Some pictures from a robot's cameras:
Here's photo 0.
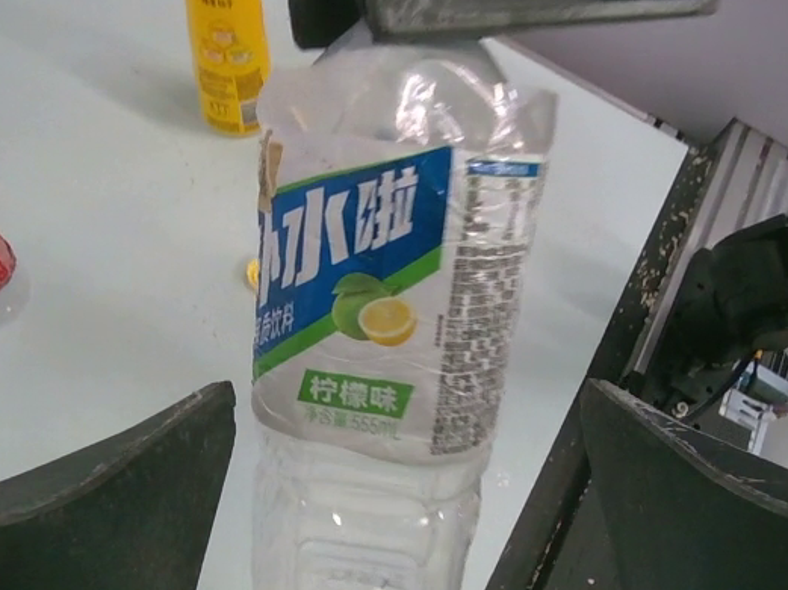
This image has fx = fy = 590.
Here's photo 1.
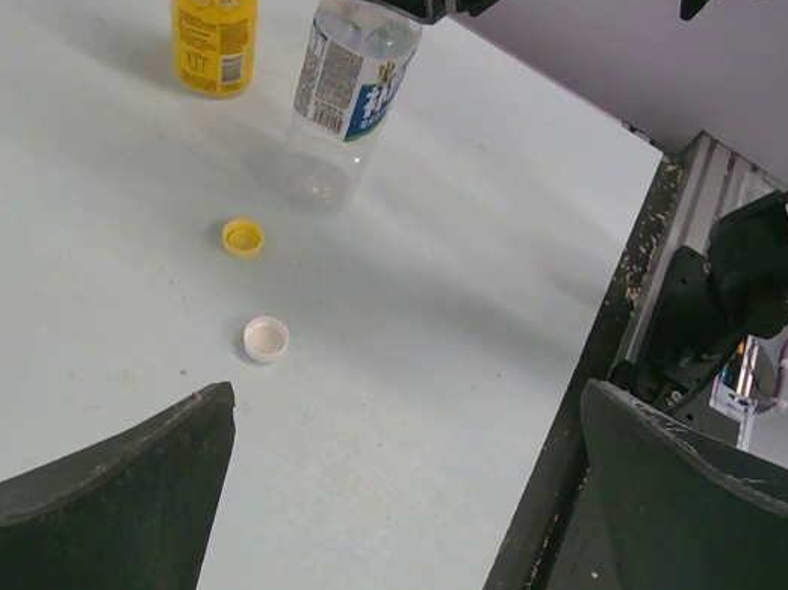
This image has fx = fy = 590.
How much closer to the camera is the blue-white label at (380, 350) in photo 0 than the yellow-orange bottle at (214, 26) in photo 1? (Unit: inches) 13.1 inches.
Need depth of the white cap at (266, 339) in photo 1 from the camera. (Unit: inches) 16.8 inches.
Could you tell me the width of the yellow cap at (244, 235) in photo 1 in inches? 1.3 inches.
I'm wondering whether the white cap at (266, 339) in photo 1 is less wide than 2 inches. Yes.
